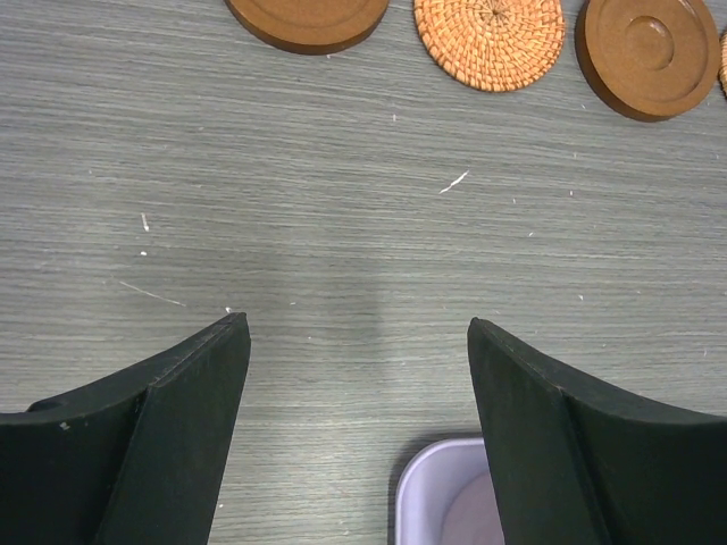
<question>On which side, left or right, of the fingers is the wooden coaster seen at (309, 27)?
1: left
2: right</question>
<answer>1</answer>
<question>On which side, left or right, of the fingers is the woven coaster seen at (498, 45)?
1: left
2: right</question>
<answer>2</answer>
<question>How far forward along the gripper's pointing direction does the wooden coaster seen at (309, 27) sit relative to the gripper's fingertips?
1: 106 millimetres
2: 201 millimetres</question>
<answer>2</answer>
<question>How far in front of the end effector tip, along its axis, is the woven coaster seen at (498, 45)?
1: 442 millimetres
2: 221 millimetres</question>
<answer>2</answer>
